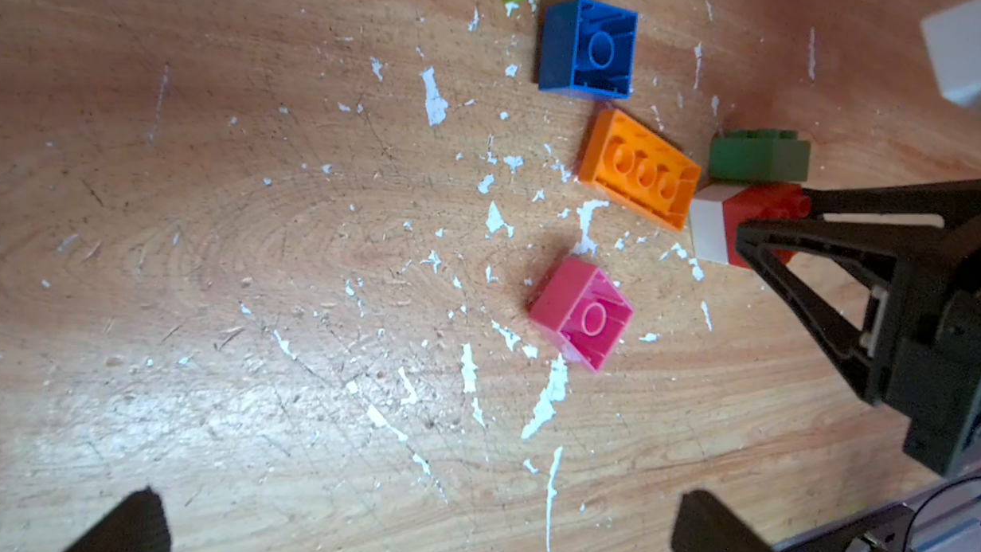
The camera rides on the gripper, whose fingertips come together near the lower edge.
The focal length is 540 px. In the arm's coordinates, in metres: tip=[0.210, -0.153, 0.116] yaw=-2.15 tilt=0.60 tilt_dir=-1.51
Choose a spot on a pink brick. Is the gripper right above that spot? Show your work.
Pink brick: at (582, 315)
Spot straight below the gripper: (274, 338)
Error right in the image ≈ 0.120 m
Error up in the image ≈ -0.004 m
Image right, in the arm's axes = (cos(yaw), sin(yaw)) = (cos(-2.15), sin(-2.15)) = (-0.547, -0.837)
Image up, in the arm's axes = (-sin(yaw), cos(yaw)) = (0.837, -0.547)
Move = error right × image right + error up × image up = 0.120 × (-0.547, -0.837) + (-0.004) × (0.837, -0.547) = (-0.069, -0.098) m
Goal = tip + move = (0.210, -0.153) + (-0.069, -0.098) = (0.141, -0.251) m
Length of the move = √((-0.069)² + (-0.098)²) = 0.120 m
Lined up (within 0.02 m)? 0.120 ≥ 0.02, so no
